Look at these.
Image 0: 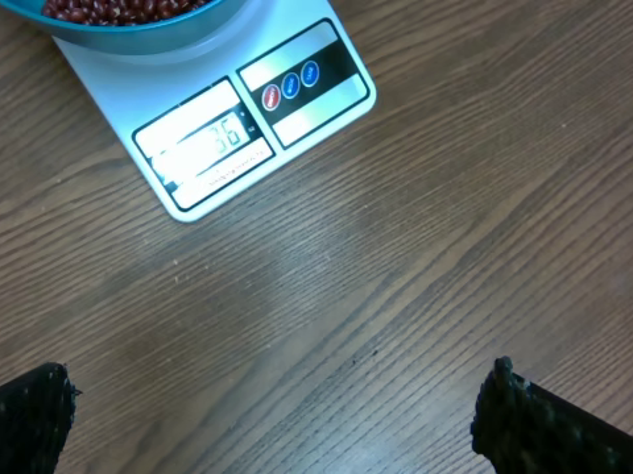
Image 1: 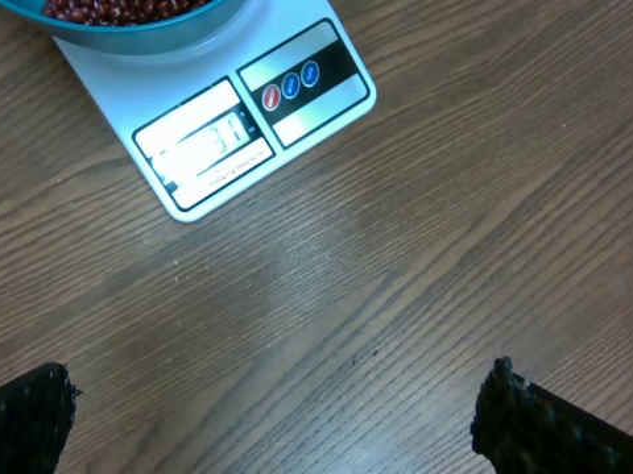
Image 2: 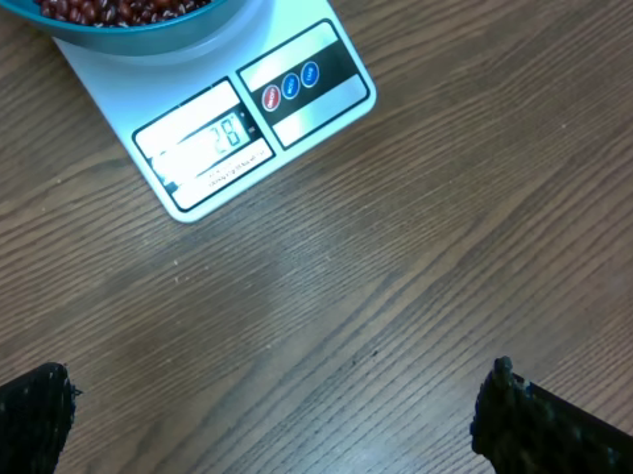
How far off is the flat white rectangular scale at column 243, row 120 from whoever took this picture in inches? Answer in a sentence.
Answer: In camera coordinates, the flat white rectangular scale at column 243, row 120 has a depth of 10.1 inches.
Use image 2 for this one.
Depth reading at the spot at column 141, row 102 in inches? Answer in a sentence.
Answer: From the lens, the spot at column 141, row 102 is about 9.6 inches away.
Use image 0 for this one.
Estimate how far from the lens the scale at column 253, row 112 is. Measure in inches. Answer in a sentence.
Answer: The distance from the camera to the scale at column 253, row 112 is 10.2 inches.
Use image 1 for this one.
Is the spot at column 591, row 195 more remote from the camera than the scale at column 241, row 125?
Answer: yes
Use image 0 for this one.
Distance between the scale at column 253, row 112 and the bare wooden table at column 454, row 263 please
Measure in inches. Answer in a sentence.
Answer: Going straight from the scale at column 253, row 112 to the bare wooden table at column 454, row 263 covers 6.6 inches.
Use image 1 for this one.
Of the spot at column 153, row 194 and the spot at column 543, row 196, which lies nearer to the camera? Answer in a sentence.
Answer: Comparing the spot at column 153, row 194 and the spot at column 543, row 196, the smaller distance from the camera belongs to the spot at column 153, row 194.
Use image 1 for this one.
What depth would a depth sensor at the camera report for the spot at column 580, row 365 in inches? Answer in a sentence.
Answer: The photo places the spot at column 580, row 365 at a depth of 12.6 inches.
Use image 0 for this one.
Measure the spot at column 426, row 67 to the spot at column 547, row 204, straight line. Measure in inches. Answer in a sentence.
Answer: The Euclidean distance from the spot at column 426, row 67 to the spot at column 547, row 204 measures 5.1 inches.
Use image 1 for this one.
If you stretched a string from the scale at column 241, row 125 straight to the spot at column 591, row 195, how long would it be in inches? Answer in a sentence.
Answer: The scale at column 241, row 125 and the spot at column 591, row 195 sit about 10.0 inches from each other.
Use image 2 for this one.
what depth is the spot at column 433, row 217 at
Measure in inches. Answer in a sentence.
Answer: The spot at column 433, row 217 is at a depth of 11.8 inches.
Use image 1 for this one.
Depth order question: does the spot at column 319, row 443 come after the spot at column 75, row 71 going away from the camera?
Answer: yes
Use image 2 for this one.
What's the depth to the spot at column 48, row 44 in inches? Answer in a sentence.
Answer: The camera's distance to the spot at column 48, row 44 comes out to 9.9 inches.
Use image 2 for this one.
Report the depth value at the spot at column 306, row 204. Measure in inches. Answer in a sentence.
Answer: Seen from the camera, the spot at column 306, row 204 lies at a depth of 11.1 inches.
